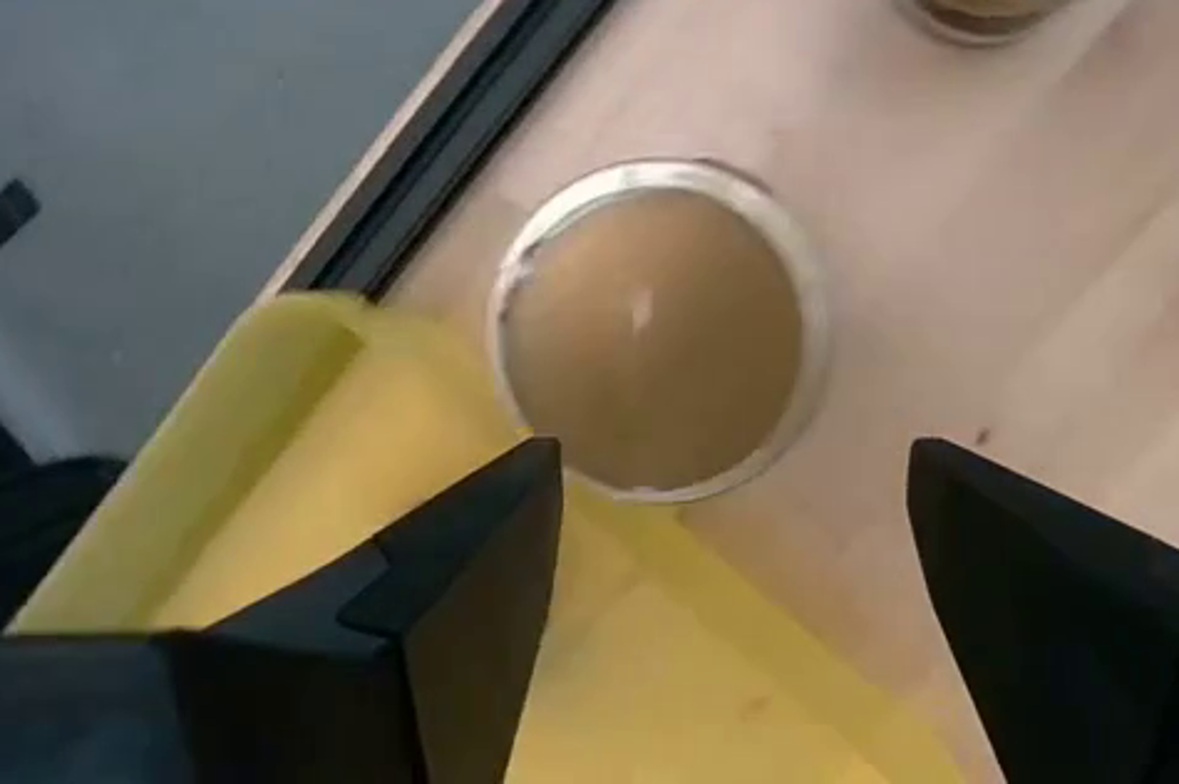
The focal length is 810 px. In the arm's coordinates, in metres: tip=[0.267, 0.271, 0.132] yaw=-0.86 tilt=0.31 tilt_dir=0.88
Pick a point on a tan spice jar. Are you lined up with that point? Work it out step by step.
Tan spice jar: pixel (654, 326)
Where the gripper would land: (729, 452)
Error right in the image ≈ -0.012 m
Error up in the image ≈ 0.021 m
Image right, in the arm's axes = (cos(yaw), sin(yaw)) = (cos(-0.86), sin(-0.86)) = (0.652, -0.758)
Image up, in the arm's axes = (-sin(yaw), cos(yaw)) = (0.758, 0.652)
Move = error right × image right + error up × image up = -0.012 × (0.652, -0.758) + 0.021 × (0.758, 0.652) = (0.008, 0.023) m
Target = tip + move = (0.267, 0.271) + (0.008, 0.023) = (0.275, 0.294) m
Length of the move = √(0.008² + 0.023²) = 0.024 m
Lined up (within 0.02 m)? 0.024 ≥ 0.02, so no
